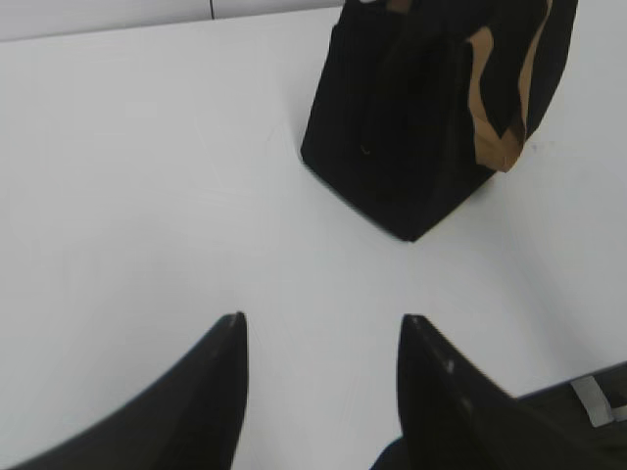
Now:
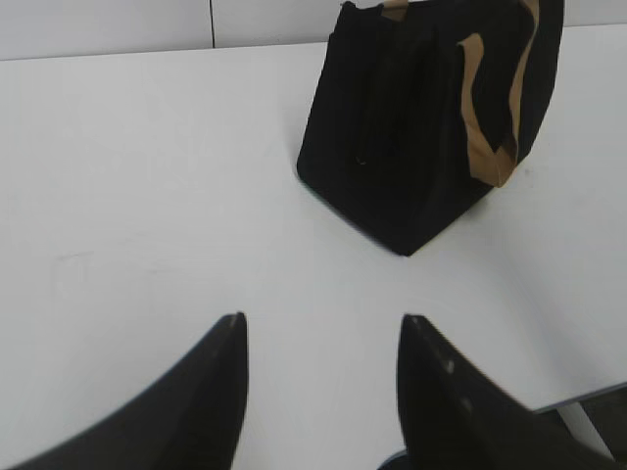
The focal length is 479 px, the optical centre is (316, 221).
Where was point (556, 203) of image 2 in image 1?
[564, 181]
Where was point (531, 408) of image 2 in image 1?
[530, 392]
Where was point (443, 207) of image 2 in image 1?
[448, 195]
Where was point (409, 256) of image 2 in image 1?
[413, 241]
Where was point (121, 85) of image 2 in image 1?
[118, 62]
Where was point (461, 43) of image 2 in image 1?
[470, 40]
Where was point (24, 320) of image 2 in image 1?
[39, 317]
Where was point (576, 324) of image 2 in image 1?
[579, 309]
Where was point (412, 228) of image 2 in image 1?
[417, 217]
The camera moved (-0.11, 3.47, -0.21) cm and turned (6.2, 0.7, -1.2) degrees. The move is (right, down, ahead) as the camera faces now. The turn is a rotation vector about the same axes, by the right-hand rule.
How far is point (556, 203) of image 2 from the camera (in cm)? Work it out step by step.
Match in image 1: (564, 181)
Lens distortion: small
Without the rotation = (564, 181) rotated by (-6.2, -0.7, 1.2) degrees = (556, 238)
Parallax in y = 238 - 203 = 35 px
Pixels from centre = 238 - 221 = 17 px
Depth = (focal length × move down - pixels from centre × move ahead) / parallax = (479 × 3.47 - 17 × (-0.21)) / 35 = (1662.13 - (-3.57)) / 35 = 1665.7 / 35 = 47.6 cm
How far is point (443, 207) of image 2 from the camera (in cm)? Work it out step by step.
Match in image 1: (448, 195)
Lens distortion: small
Without the rotation = (448, 195) rotated by (-6.2, -0.7, 1.2) degrees = (442, 250)
Parallax in y = 250 - 207 = 43 px
Pixels from centre = 250 - 221 = 29 px
Depth = (focal length × move down - pixels from centre × move ahead) / parallax = (479 × 3.47 - 29 × (-0.21)) / 43 = (1662.13 - (-6.09)) / 43 = 1668.22 / 43 = 38.8 cm
